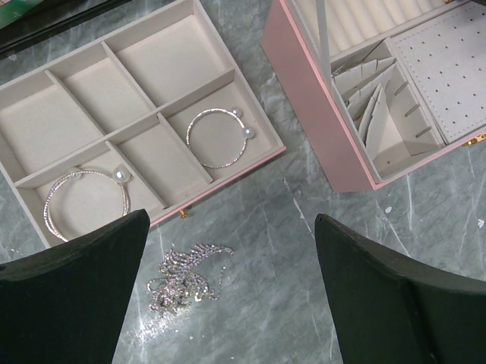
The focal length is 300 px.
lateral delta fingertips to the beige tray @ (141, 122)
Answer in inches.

3.3 inches to the left

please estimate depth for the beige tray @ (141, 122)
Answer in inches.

10.3 inches

